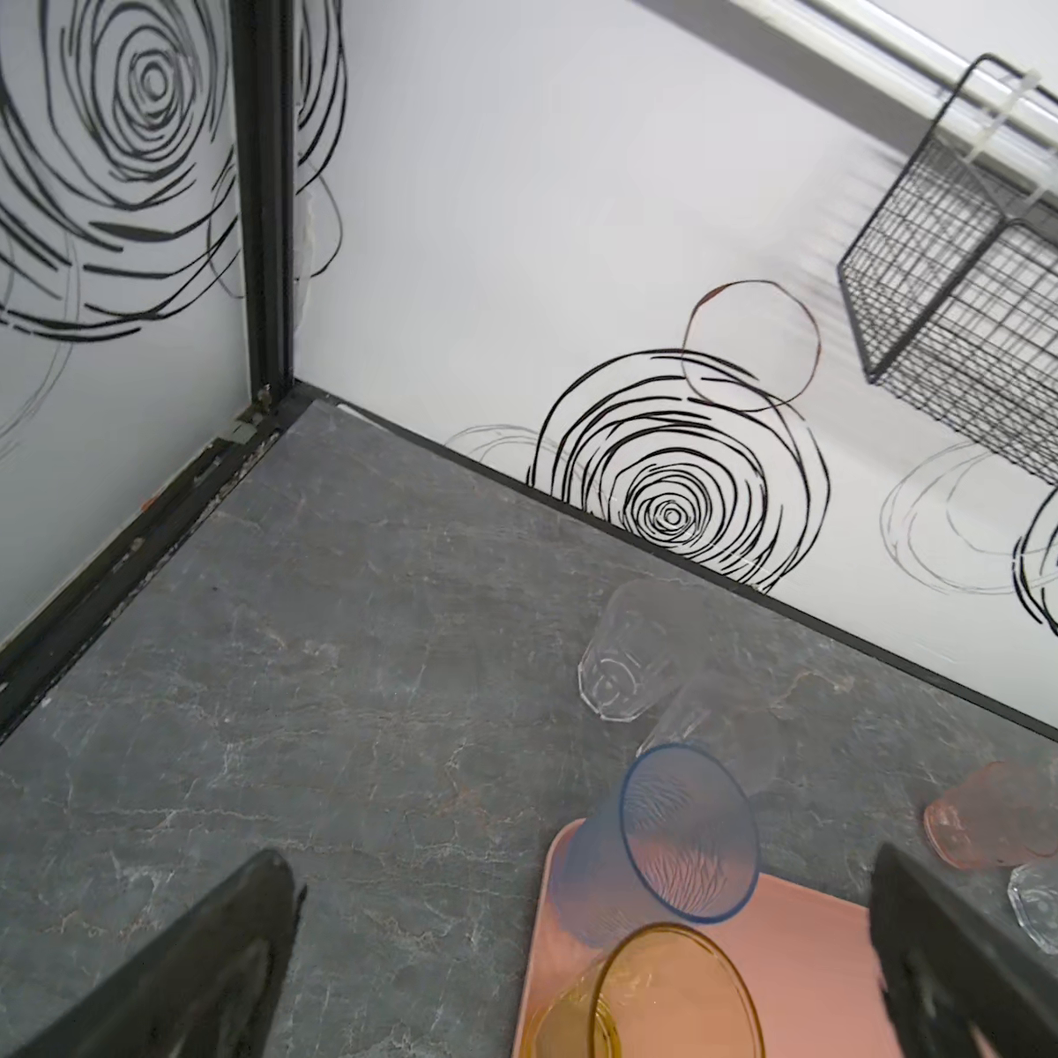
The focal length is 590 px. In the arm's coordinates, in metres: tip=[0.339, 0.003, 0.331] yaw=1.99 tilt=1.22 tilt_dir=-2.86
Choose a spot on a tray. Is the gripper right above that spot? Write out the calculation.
Tray: pixel (797, 942)
Spot straight below the gripper: (359, 1037)
Error right in the image ≈ 0.301 m
Error up in the image ≈ 0.056 m
Image right, in the arm's axes = (cos(yaw), sin(yaw)) = (cos(1.99), sin(1.99)) = (-0.407, 0.913)
Image up, in the arm's axes = (-sin(yaw), cos(yaw)) = (-0.913, -0.407)
Move = error right × image right + error up × image up = 0.301 × (-0.407, 0.913) + 0.056 × (-0.913, -0.407) = (-0.174, 0.252) m
Target = tip + move = (0.339, 0.003) + (-0.174, 0.252) = (0.165, 0.255) m
Length of the move = √((-0.174)² + 0.252²) = 0.306 m
Lined up (within 0.02 m)? 0.306 ≥ 0.02, so no
